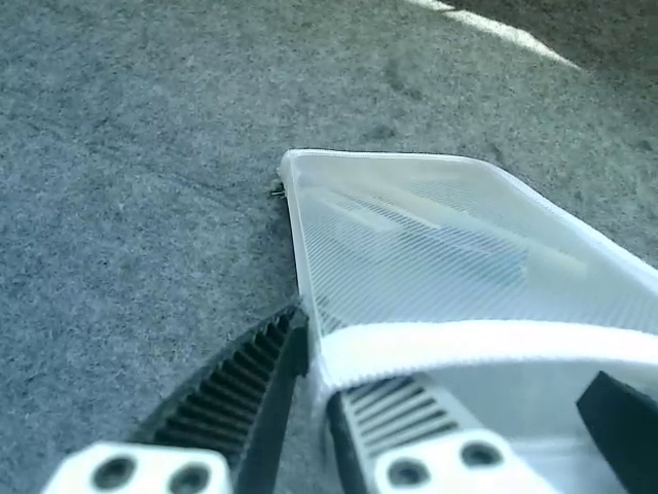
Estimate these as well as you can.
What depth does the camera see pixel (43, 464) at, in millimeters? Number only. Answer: 230
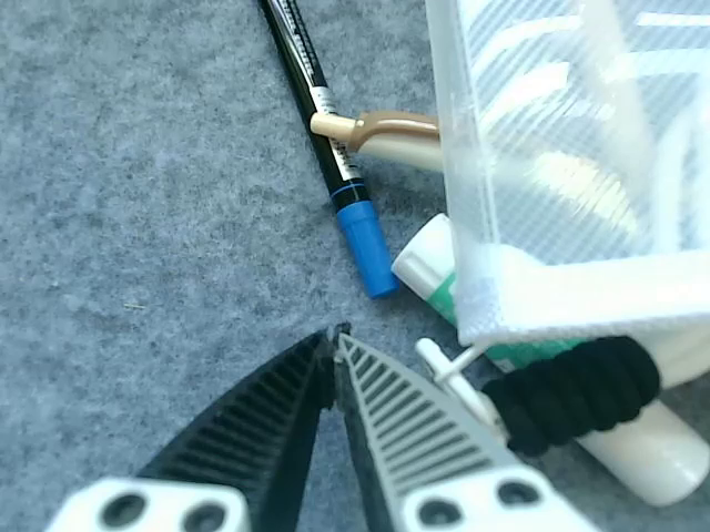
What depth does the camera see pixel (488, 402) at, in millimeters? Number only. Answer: 109
